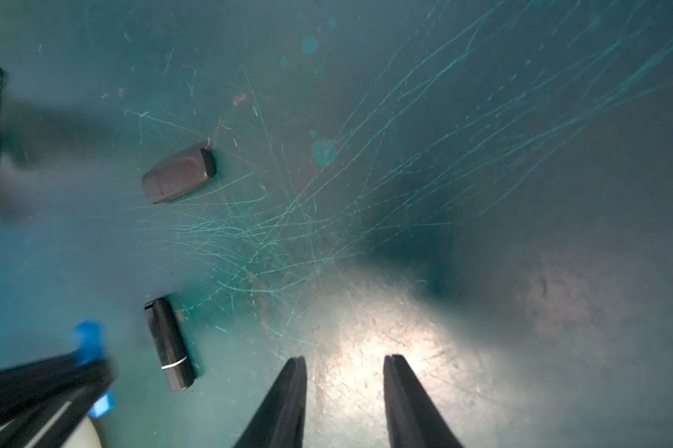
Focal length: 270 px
is the gripper right of the black stick @ [169, 345] yes
How far forward is the black stick @ [169, 345], measured from the fingertips along where the gripper points (cm)? Reply in plain English. Something like 6.0 centimeters.
